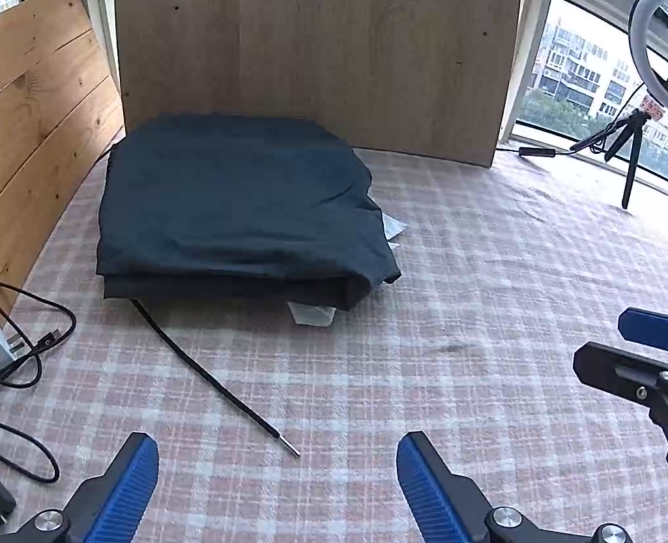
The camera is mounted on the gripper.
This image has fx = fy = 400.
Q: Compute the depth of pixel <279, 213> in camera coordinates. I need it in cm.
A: Roughly 35.9cm
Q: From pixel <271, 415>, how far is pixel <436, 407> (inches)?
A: Roughly 5.2in
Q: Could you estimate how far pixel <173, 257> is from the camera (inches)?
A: Roughly 12.1in
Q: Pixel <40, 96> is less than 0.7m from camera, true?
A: Yep
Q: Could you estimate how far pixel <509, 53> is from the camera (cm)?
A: Roughly 48.5cm
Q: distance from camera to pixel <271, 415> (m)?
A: Roughly 0.280m
